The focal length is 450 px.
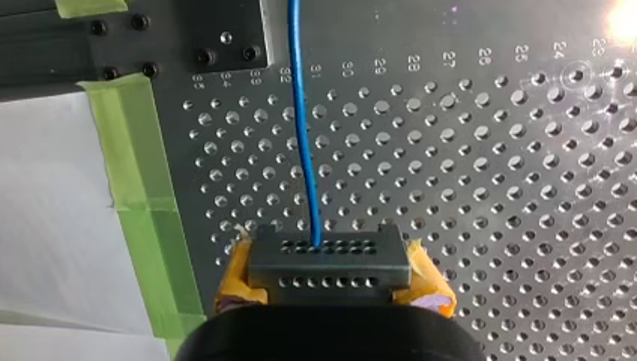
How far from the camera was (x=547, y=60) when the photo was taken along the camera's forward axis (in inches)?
10.13

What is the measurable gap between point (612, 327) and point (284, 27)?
0.294 metres

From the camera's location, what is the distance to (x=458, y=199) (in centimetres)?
29.5

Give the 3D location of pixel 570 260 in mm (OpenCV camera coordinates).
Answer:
(163, 44, 297)

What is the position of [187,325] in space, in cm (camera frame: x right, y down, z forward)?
(-11.1, 11.0, 37.9)

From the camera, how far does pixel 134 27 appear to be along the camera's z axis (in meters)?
0.294

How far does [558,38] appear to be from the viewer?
25.2cm

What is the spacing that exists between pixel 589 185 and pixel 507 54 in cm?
9.6

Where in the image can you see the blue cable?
(301, 127)

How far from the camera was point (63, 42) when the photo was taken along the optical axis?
0.311 metres

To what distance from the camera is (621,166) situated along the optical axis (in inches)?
10.63

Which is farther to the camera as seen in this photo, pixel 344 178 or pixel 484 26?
pixel 344 178

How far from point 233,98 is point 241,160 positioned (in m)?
0.042

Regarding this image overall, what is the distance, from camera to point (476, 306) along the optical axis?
0.322 m

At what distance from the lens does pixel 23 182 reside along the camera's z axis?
357 millimetres

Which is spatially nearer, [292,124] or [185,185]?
[292,124]

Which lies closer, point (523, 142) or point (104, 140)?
point (523, 142)

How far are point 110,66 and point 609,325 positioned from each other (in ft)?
1.250
